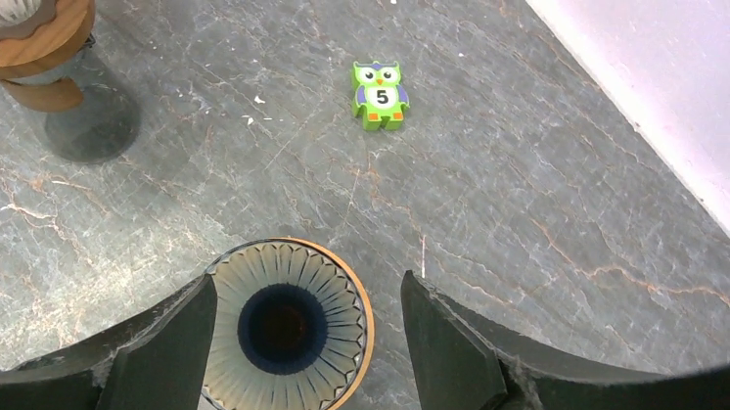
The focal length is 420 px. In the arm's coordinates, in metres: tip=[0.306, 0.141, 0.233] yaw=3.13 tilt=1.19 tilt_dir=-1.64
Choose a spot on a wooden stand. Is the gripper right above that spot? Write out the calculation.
Wooden stand: pixel (8, 59)
Spot straight below the gripper: (281, 321)
Error right in the image ≈ -0.168 m
Error up in the image ≈ 0.144 m
Image right, in the arm's axes = (cos(yaw), sin(yaw)) = (cos(3.13), sin(3.13)) = (-1.000, 0.012)
Image up, in the arm's axes = (-sin(yaw), cos(yaw)) = (-0.012, -1.000)
Move = error right · image right + error up · image up = -0.168 · (-1.000, 0.012) + 0.144 · (-0.012, -1.000) = (0.166, -0.146) m
Target = tip + move = (0.306, 0.141) + (0.166, -0.146) = (0.472, -0.005) m
Distance to move = √(0.166² + (-0.146)²) = 0.221 m
Lined up (within 0.02 m)? 0.221 ≥ 0.02, so no
